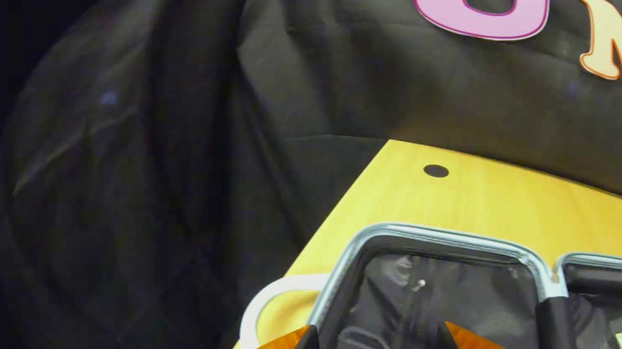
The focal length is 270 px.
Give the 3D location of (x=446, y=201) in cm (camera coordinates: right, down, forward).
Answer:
(23.2, 4.9, 41.7)

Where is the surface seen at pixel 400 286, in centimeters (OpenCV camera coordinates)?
(8.8, 12.9, 23.7)

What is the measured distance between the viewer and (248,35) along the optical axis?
621 mm

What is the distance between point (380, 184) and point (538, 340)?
397 mm

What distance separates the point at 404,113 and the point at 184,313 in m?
0.797

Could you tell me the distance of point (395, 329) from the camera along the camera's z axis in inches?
7.34

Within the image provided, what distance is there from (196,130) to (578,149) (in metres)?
0.896

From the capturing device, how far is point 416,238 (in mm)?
263

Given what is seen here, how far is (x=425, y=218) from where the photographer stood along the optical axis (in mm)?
384

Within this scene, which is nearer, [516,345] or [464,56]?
[516,345]

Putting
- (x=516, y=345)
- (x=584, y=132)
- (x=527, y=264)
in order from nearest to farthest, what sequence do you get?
(x=516, y=345), (x=527, y=264), (x=584, y=132)

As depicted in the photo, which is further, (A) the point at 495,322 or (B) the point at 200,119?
(B) the point at 200,119

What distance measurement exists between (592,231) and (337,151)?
0.665 metres

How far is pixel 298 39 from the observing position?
62.0cm

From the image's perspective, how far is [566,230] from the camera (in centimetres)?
29.8

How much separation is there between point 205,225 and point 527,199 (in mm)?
745

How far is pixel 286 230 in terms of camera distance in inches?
34.45

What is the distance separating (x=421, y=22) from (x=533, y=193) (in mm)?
487

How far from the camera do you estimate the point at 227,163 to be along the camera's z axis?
2.274ft

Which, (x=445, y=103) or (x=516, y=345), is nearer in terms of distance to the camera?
(x=516, y=345)

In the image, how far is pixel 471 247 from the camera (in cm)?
23.8

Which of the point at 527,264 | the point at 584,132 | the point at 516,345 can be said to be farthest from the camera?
the point at 584,132

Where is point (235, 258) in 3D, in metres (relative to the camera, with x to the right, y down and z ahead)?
(-0.237, 0.267, 0.741)
